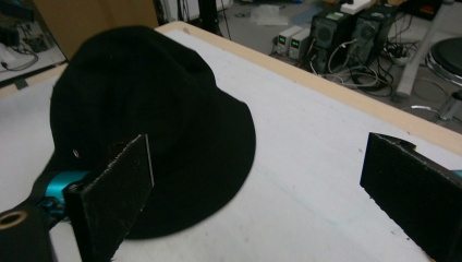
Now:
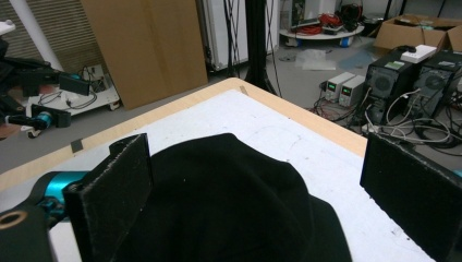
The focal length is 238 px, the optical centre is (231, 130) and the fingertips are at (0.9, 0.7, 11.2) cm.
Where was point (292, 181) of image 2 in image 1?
[199, 65]
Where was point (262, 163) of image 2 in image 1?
[170, 44]
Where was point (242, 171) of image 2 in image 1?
[153, 47]
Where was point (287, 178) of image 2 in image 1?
[193, 61]
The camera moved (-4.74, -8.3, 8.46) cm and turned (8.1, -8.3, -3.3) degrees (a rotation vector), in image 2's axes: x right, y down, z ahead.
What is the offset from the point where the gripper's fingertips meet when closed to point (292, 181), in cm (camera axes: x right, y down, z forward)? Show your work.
Same point in image 1: (199, 65)
Lens distortion: small
Corrected for the turn = (199, 65) rotated by (-8.1, 8.3, 3.3) degrees = (237, 100)
Parallax in y = 100 − 181 = -81 px
Pixels from centre = 100 − 130 = -30 px
Depth = (focal length × move down − pixels from centre × move ahead) ÷ parallax = (238 × (-8.3) − (-30) × 8.46) ÷ (-81) = (-1975.4 − (-253.8)) ÷ (-81) = -1721.6 ÷ (-81) = 21.3 cm
Right of the camera = (x − centre x) × depth ÷ focal length = (292 − 231) × 21.3 ÷ 238 = 5.5 cm
Down from the camera = (y − centre y) × depth ÷ focal length = (181 − 130) × 21.3 ÷ 238 = 4.6 cm
From the fingertips = (right, down, depth) − fingertips = (5.5, 4.6, 21.3) − (0.9, 0.7, 11.2) = (4.6, 3.9, 10.1) cm
Between the fingers? no
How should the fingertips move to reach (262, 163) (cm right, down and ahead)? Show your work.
Same point in image 1: (170, 44)
Lens distortion: small
Corrected for the turn = (170, 44) rotated by (-8.1, 8.3, 3.3) degrees = (211, 80)
Parallax in y = 80 − 163 = -83 px
Pixels from centre = 80 − 130 = -50 px
Depth = (focal length × move down − pixels from centre × move ahead) ÷ parallax = (238 × (-8.3) − (-50) × 8.46) ÷ (-83) = (-1975.4 − (-423)) ÷ (-83) = -1552.4 ÷ (-83) = 18.7 cm
Right of the camera = (x − centre x) × depth ÷ focal length = (262 − 231) × 18.7 ÷ 238 = 2.4 cm
Down from the camera = (y − centre y) × depth ÷ focal length = (163 − 130) × 18.7 ÷ 238 = 2.6 cm
From the fingertips = (right, down, depth) − fingertips = (2.4, 2.6, 18.7) − (0.9, 0.7, 11.2) = (1.5, 1.9, 7.5) cm
Between the fingers? no
